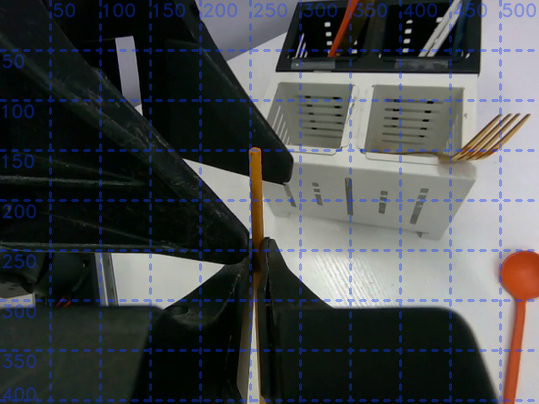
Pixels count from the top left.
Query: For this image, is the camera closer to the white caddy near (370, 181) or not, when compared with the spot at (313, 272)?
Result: Yes
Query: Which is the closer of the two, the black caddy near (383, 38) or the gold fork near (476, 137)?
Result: Looks like the gold fork.
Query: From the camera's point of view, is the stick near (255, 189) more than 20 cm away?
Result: No
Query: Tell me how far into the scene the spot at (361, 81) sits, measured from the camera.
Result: Looks like 30.4 cm.
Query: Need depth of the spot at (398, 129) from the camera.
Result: The camera is 34.4 cm from the spot at (398, 129).
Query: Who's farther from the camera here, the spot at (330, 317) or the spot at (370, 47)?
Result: I think the spot at (370, 47).
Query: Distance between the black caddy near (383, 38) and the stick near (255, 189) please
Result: ~27.5 cm
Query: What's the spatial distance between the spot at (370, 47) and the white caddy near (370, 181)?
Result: Straight line: 14.1 cm.
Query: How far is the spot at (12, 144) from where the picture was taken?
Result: 9.4 cm from the camera.
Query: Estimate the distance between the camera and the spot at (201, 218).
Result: The depth is 9.8 cm.
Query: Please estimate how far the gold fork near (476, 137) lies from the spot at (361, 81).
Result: The distance is about 13.2 cm.
